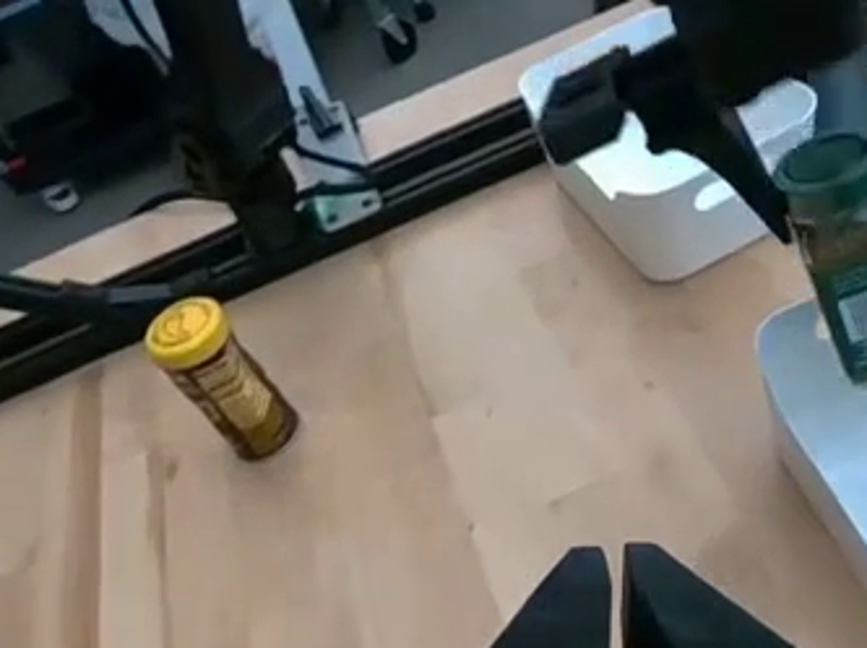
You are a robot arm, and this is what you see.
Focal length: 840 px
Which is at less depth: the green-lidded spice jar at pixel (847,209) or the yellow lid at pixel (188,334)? The green-lidded spice jar.
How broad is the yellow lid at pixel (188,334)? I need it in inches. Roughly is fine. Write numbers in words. Two inches.
